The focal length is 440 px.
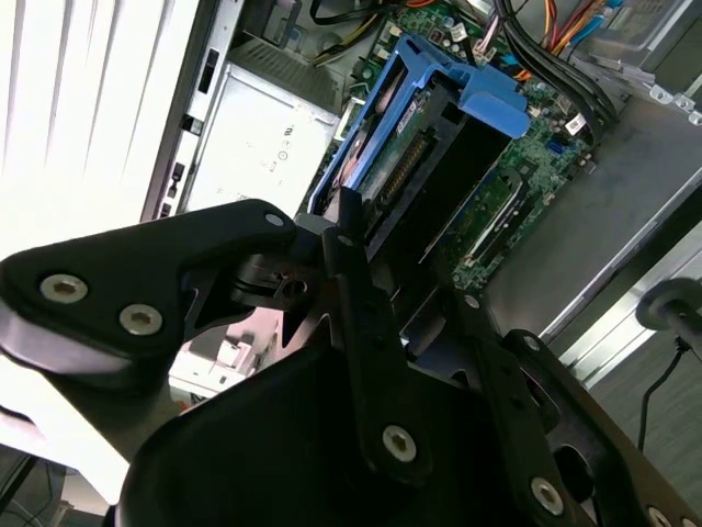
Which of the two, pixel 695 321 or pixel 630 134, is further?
pixel 695 321

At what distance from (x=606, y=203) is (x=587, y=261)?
0.06 metres

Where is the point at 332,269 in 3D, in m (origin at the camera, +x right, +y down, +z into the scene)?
(-0.004, 0.002, 0.102)

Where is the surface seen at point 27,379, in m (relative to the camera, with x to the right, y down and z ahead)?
(-0.049, 0.018, 0.065)

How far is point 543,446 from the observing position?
0.08 metres

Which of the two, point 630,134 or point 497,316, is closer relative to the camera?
point 630,134

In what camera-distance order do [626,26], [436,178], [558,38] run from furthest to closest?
[558,38] → [626,26] → [436,178]

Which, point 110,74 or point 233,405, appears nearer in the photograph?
point 233,405

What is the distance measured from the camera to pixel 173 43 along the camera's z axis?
40.5 centimetres

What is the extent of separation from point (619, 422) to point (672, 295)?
1.89 meters

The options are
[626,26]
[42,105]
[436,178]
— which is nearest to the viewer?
[436,178]

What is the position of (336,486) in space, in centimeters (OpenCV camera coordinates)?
(-0.2, 3.3, 6.3)

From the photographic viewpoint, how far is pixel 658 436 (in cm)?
211.3

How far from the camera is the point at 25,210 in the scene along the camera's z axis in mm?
500

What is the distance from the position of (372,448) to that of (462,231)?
0.40 m

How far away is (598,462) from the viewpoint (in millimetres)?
89

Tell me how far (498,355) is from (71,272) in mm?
85

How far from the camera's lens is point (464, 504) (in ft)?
0.22

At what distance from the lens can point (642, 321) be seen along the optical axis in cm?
57.0

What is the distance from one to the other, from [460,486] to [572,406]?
4.2 cm

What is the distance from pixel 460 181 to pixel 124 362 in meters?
0.10

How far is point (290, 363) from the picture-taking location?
0.08 metres

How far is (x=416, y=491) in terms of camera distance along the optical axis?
0.202 feet
